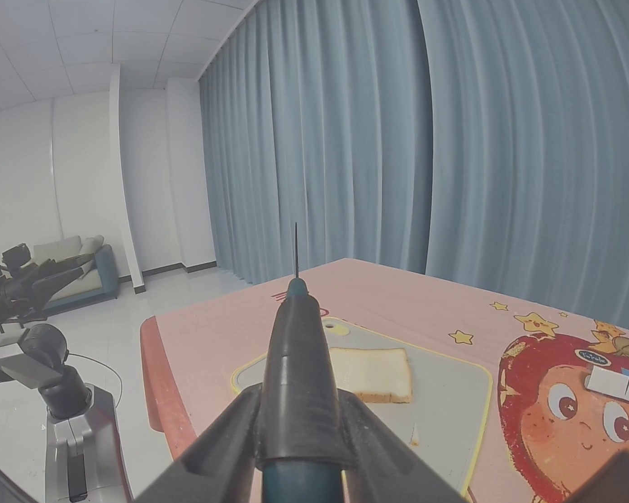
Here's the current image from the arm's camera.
[request] How far away does the bread at (371, 373) sit from the point where this was shot? A rough figure will do.
[reply] 0.2 m
[request] How far from the camera would you say pixel (98, 307) is? A rough figure will do.
[reply] 2.0 m
[request] What's nearer the camera in this picture, the knife handle at (297, 375) or pixel (444, 437)?
[reply] the knife handle at (297, 375)
[request] How far from the camera would you say pixel (106, 270) is? A rough figure will do.
[reply] 2.1 m
[request] Depth to pixel (139, 290), please. A rough figure will do.
[reply] 2.5 m
[request] Tell me how far it is between pixel (139, 290) and the knife handle at (297, 375). A rough figure will do.
[reply] 3.2 m
